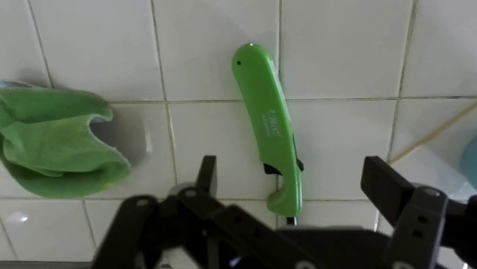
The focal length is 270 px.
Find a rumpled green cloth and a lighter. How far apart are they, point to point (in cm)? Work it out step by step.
Rumpled green cloth: pixel (63, 142), depth ≈ 23.7 cm
Lighter: pixel (274, 135), depth ≈ 24.9 cm
Gap across the image ≈ 18.4 cm
Depth gap = 24.9 - 23.7 = 1.2 cm
Total distance = √(gap across the image² + depth gap²) = √(18.4² + 1.2²) = 18.4 cm
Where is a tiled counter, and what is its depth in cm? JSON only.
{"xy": [216, 142], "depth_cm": 28.5}
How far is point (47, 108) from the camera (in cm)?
26.5
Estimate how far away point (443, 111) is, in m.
0.263
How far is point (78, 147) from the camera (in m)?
0.240
